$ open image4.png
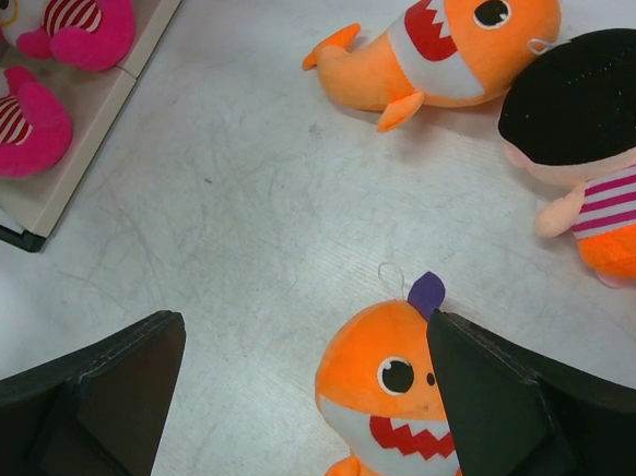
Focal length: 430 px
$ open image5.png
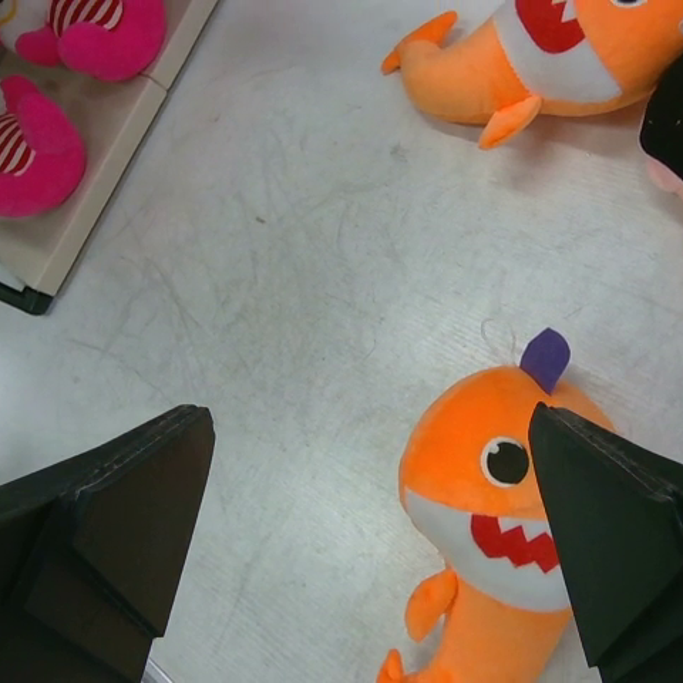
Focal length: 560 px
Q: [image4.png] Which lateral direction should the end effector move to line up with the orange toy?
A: Right
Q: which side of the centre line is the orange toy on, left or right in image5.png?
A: Right
